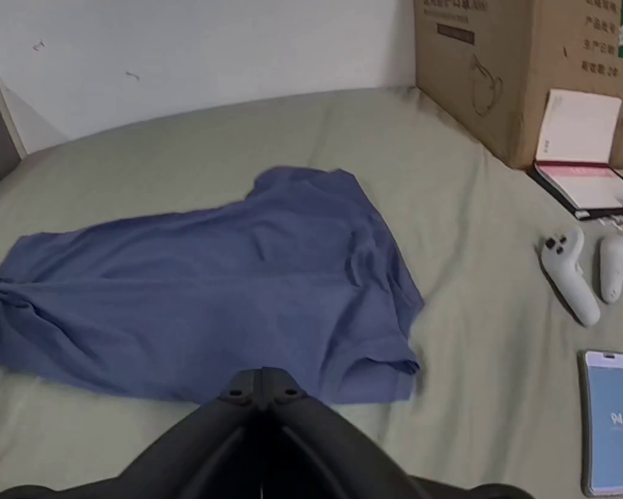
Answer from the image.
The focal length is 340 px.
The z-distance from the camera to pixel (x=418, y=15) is 0.86 meters.
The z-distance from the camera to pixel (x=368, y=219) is 0.47 meters.
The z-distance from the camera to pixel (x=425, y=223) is 0.46 meters.
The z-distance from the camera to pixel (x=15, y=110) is 0.91 meters.
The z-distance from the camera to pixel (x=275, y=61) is 0.97 meters.
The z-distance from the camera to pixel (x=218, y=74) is 0.97 meters.
